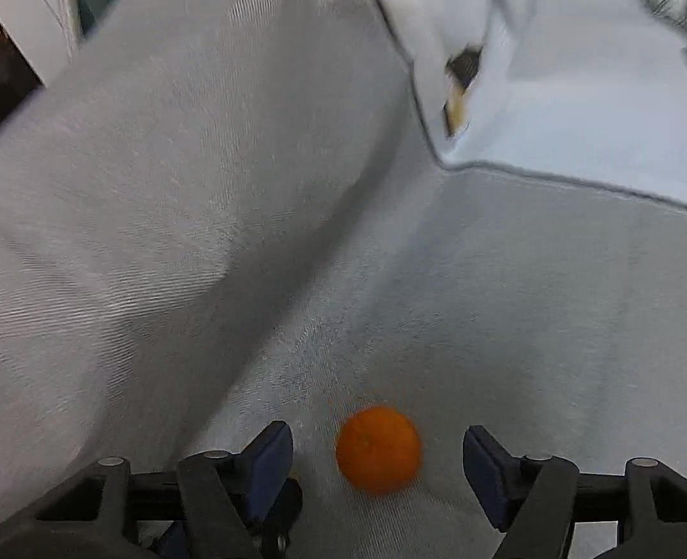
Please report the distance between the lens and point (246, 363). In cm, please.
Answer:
22.3
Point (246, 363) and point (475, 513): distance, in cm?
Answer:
12.7
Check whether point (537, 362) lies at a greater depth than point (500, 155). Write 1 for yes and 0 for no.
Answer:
0
